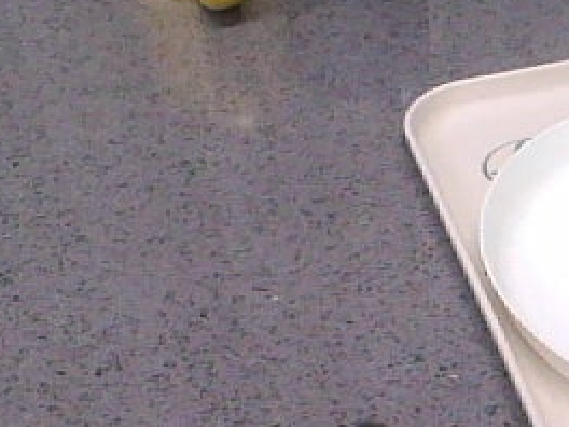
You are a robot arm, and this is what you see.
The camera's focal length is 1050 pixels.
The point at (436, 184) lies at roughly 42.8 cm from the camera.
When the point at (212, 421) and the point at (143, 31) are compared by camera distance, the farther is the point at (143, 31).
Comparing how far the point at (505, 149) and the point at (309, 408) are from the camera, the nearer is the point at (309, 408).
The point at (212, 421) lies at a distance from the point at (309, 408) of about 3.3 cm.
Seen from the camera, the point at (104, 348) lies at a depth of 39.1 cm.
Looking through the camera, the point at (212, 203) is about 45.6 cm away.
